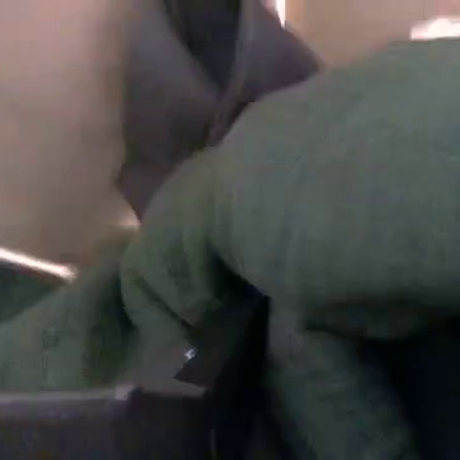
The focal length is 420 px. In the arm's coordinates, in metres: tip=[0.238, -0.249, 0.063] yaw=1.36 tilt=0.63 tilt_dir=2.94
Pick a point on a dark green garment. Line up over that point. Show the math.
Dark green garment: pixel (451, 192)
Spot straight below the gripper: (330, 302)
Offset right in the image ≈ 0.015 m
Offset up in the image ≈ 0.012 m
Image right, in the arm's axes = (cos(yaw), sin(yaw)) = (cos(1.36), sin(1.36)) = (0.209, 0.978)
Image up, in the arm's axes = (-sin(yaw), cos(yaw)) = (-0.978, 0.209)
Move = offset right * image right + offset up * image up = 0.015 * (0.209, 0.978) + 0.012 * (-0.978, 0.209) = (-0.009, 0.017) m
New position = tip + move = (0.238, -0.249) + (-0.009, 0.017) = (0.229, -0.232) m
Length of the move = sqrt((-0.009)^2 + 0.017^2) = 0.019 m
Lined up before the move (within 0.02 m)? 0.019 < 0.02, so yes
